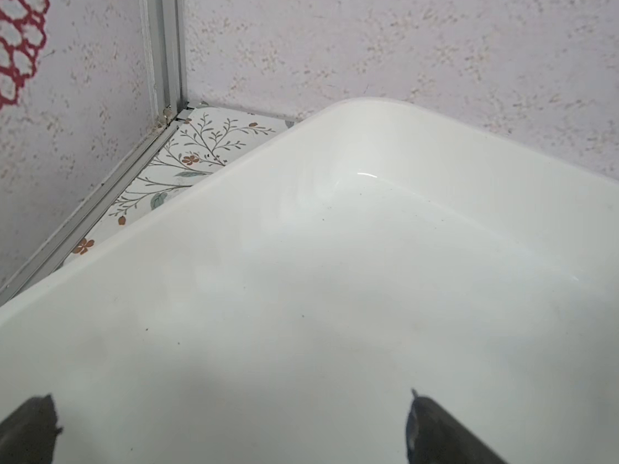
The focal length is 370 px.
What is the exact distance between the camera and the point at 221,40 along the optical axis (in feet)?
1.369

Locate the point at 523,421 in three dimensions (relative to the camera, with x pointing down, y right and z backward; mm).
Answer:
(87, 103, -220)

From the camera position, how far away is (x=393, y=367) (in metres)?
0.227

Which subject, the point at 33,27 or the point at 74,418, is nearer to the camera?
the point at 74,418

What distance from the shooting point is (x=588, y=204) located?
27.7cm

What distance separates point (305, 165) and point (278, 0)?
21.6cm

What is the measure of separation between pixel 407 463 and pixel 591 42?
1.259ft

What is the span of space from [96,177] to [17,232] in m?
0.110

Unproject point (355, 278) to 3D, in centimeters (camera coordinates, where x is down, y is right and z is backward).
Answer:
(2.8, 2.7, -26.4)

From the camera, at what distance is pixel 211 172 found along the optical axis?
13.22 inches

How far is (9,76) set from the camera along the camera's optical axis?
0.226 m

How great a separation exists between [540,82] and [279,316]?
35.3cm

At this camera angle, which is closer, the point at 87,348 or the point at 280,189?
the point at 87,348

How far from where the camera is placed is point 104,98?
34.1cm

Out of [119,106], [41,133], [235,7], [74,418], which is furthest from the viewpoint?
[235,7]

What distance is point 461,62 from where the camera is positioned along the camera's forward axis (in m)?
0.407

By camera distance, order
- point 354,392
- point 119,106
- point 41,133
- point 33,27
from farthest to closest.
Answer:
point 119,106 → point 41,133 → point 33,27 → point 354,392

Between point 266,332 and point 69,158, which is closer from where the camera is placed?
point 266,332

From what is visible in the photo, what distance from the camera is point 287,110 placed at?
462mm

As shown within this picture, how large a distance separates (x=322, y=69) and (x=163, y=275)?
1.019ft

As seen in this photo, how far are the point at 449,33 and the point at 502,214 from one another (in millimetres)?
193

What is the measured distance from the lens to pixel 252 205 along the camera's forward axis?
9.88 inches

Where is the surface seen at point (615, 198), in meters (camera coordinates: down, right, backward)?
(-0.021, 0.178, -0.269)
